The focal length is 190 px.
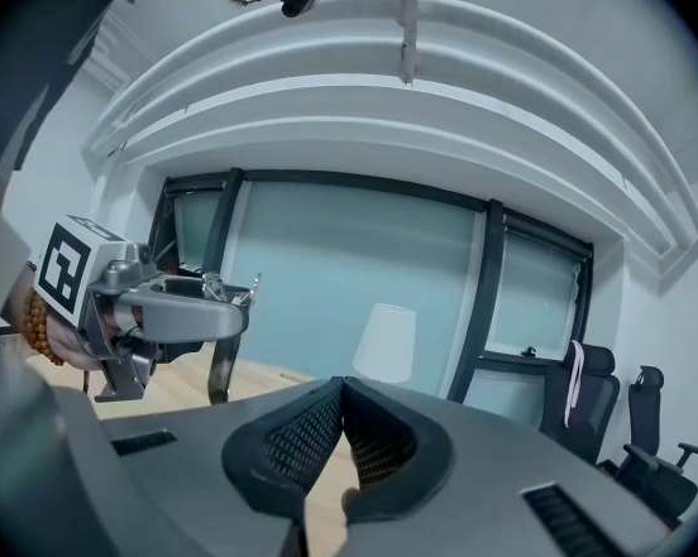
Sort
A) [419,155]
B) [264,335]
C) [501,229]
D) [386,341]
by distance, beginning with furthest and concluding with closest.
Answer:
[264,335], [501,229], [419,155], [386,341]

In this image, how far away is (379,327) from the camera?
1.502 feet

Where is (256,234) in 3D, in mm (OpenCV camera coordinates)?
(-590, -285, 1128)

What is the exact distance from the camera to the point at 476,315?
2.963 ft

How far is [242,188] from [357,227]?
0.867 m

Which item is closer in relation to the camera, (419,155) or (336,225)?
(419,155)

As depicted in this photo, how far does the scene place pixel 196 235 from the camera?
1.310 metres

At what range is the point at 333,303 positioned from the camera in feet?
3.455

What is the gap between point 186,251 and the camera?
55.44 inches

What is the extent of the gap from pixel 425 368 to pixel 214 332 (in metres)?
1.119

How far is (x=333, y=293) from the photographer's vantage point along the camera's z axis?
1055 mm

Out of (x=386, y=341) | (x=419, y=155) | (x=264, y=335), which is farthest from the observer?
(x=264, y=335)

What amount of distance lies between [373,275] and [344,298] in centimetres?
20.2

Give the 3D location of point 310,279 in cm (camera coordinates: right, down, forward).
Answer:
(-22.0, 0.7, 107.3)

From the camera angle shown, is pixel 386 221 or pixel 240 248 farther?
pixel 240 248

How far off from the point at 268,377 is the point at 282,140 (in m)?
1.056

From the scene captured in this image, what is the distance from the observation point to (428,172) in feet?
2.763

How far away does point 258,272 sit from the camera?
1117 mm

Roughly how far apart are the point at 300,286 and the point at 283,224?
1.293 feet

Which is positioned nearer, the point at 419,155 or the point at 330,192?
the point at 419,155

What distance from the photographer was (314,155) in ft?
2.925

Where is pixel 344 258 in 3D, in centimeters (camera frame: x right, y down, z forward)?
(-2.4, -11.2, 105.3)

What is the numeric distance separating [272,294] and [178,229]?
1340mm
